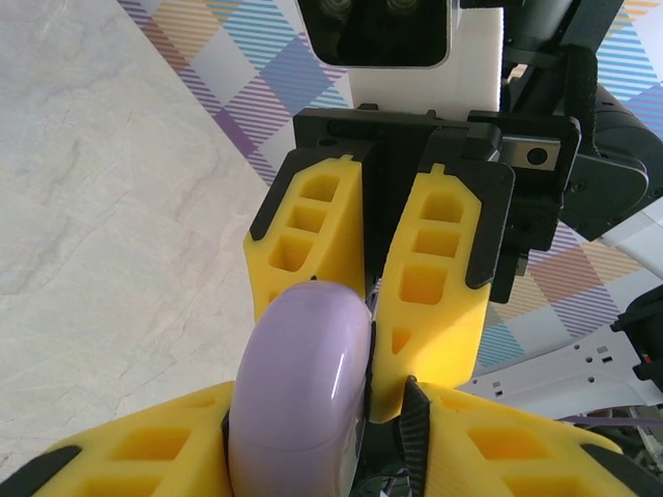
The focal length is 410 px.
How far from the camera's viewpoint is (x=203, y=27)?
64.2 centimetres

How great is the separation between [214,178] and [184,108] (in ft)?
0.389

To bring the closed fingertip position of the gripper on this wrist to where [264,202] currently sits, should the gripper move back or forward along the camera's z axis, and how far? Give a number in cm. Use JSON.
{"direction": "forward", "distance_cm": 2.7}

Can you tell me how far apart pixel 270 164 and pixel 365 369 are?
67.7 centimetres

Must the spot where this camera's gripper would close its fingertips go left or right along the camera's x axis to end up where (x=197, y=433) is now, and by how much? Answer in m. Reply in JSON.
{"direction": "left", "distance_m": 0.022}

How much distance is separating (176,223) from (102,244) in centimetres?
9.9

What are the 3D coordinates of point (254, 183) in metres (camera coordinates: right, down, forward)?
(-0.111, -0.103, 0.635)

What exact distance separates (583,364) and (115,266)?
0.458 metres

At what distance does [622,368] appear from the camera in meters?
0.359

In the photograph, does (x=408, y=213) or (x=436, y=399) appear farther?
(x=408, y=213)

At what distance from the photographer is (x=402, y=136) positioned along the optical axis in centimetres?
13.2

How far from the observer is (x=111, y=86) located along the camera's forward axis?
49.4 cm

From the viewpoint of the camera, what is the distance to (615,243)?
24.0 centimetres

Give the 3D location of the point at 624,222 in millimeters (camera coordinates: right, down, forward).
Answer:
(166, -15, 223)

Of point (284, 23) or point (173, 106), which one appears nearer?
point (173, 106)

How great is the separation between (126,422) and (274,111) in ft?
2.183

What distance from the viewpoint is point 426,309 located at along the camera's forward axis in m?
0.093

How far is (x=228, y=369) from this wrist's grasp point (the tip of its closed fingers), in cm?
37.1

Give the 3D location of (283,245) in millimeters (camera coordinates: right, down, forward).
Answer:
(-12, -1, 113)

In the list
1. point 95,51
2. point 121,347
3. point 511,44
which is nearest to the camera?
point 511,44

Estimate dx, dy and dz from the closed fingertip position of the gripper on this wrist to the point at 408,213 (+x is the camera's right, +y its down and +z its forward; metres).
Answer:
(0.021, -0.045, 0.014)

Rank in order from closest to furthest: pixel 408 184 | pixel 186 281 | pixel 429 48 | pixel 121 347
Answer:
pixel 429 48, pixel 408 184, pixel 121 347, pixel 186 281

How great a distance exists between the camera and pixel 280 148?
2.325 ft

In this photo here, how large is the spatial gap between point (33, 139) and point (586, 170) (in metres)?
0.450

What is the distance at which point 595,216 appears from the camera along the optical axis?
0.208m

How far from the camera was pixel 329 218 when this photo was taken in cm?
11.3

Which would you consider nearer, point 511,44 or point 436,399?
point 436,399
